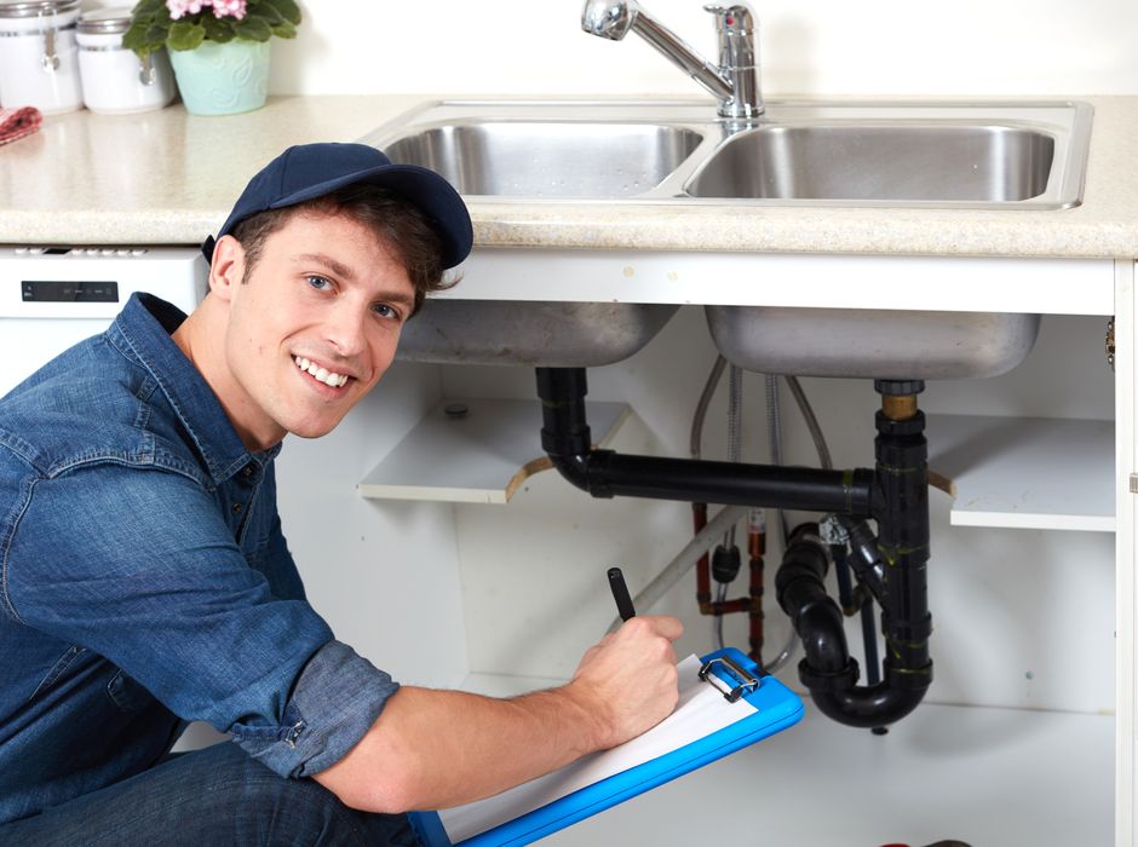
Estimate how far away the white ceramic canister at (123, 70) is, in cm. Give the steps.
Edges: (125, 7), (125, 113)
True size: about 15.3 cm
Size in pixels = 113 - 7 = 106 px
Focal length: about 1500 px
Depth = focal length * true size / size in pixels = 1500 * 15.3 / 106 = 216.5 cm
